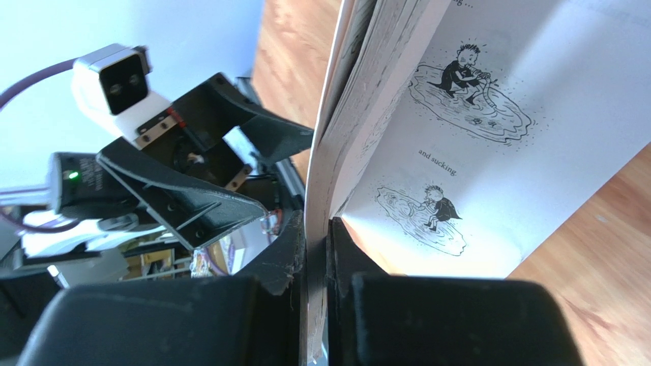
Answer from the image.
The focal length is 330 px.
How far is the spot at <146, 176> from where the picture was taken? A rough figure will do. Write numbers in words.
Answer: two hundred twenty-six millimetres
How much more remote from the camera is the spot at <110, 35> than the spot at <204, 200>? A rough figure will do. Write numbers in words.
Answer: three hundred forty-three millimetres
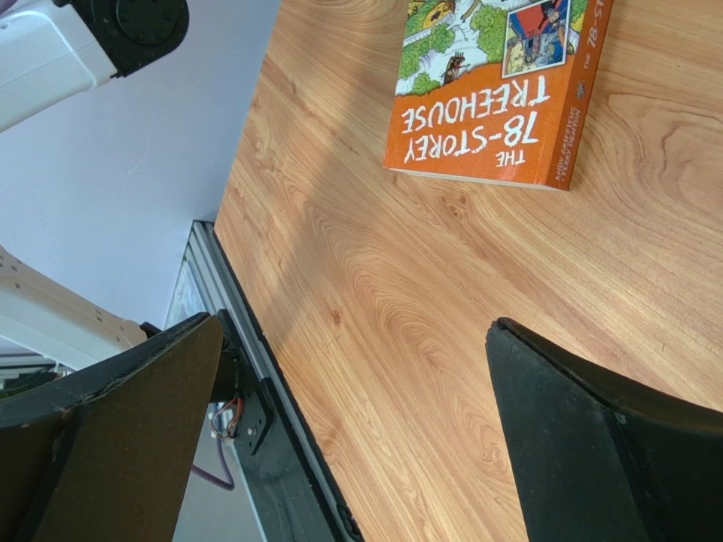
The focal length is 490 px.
How far is the spot at <71, 34> from where the picture was taken? A rough figure will do. Write numbers in words.
Answer: three hundred six millimetres
How much more remote from the camera is the spot at <481, 43> than the spot at <711, 285>? A rough figure will do. Write numbers in words.
Answer: seventy-seven millimetres
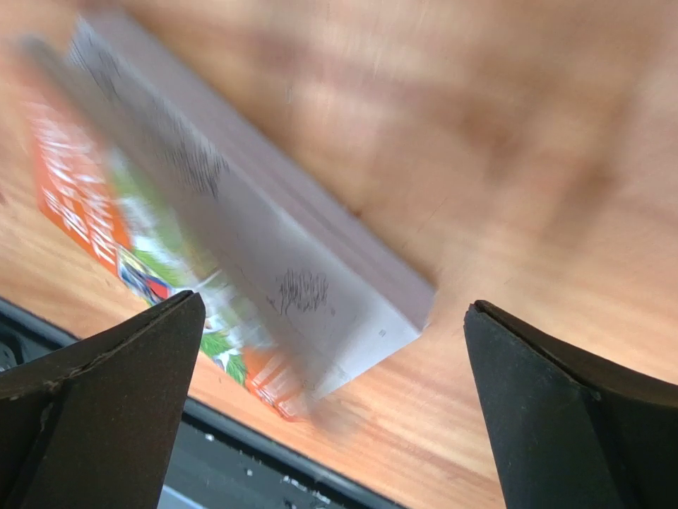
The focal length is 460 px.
How far is the spot at <306, 201> from where the picture was taken? A rough figure will do. Write numbers in words.
Answer: two hundred nine millimetres
How much more remote from the camera is the spot at <51, 268> than the spot at <74, 428>? A rough figure will do. Write numbers in words.
Answer: two hundred fifty-eight millimetres
